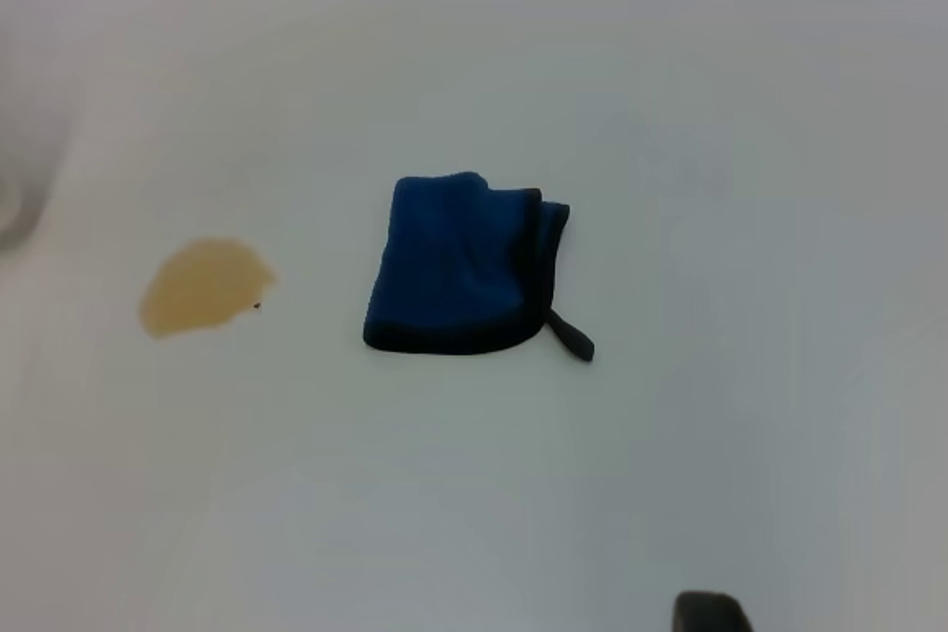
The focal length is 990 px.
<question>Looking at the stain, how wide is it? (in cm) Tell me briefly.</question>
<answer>Something like 7.9 cm.</answer>
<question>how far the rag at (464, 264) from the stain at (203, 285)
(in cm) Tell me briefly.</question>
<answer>Approximately 15.8 cm.</answer>
